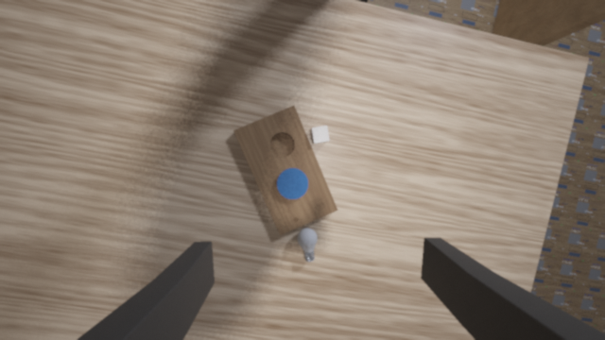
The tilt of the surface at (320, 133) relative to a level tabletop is 0 deg.
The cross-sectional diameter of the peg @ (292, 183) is 5 centimeters.
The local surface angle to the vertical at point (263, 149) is 90 deg.
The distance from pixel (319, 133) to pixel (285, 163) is 7 centimeters.
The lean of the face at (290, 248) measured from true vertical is 90 deg.
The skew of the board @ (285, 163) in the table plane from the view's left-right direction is 67 deg.
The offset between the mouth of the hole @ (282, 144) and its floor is 1 centimeter.
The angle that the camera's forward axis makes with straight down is 5 deg.
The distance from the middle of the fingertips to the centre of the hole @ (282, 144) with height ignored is 7 centimeters.
